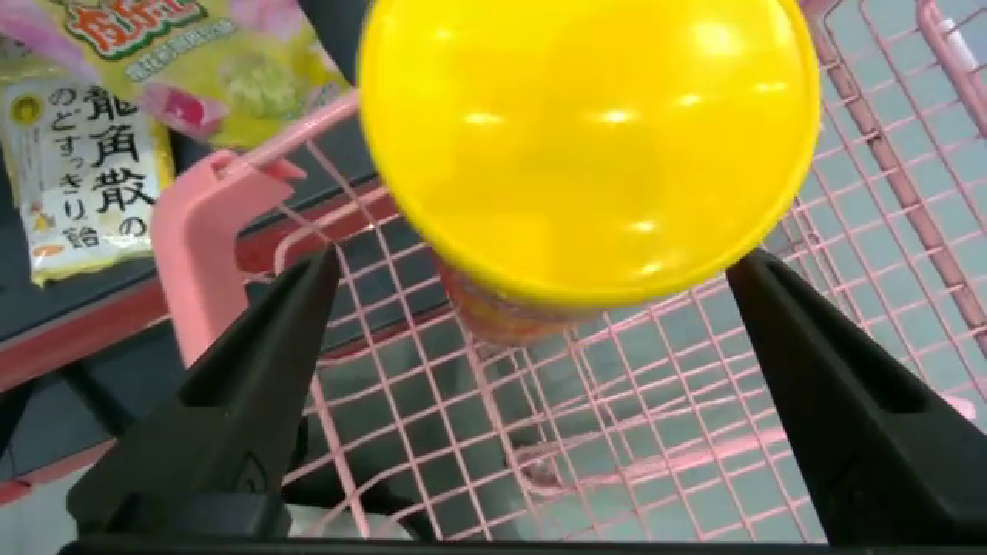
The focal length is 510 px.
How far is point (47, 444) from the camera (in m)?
0.823
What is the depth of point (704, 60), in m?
0.063
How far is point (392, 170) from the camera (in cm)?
6.4
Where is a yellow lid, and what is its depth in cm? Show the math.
Location: (591, 128)
Opposite edges: (373, 154), (811, 154)
Span in the image = 811 - 373 = 438 px
Actual span ≈ 5.6 cm
Distance = focal length * actual span / span in the image = 510 * 5.6 / 438 = 6.5 cm
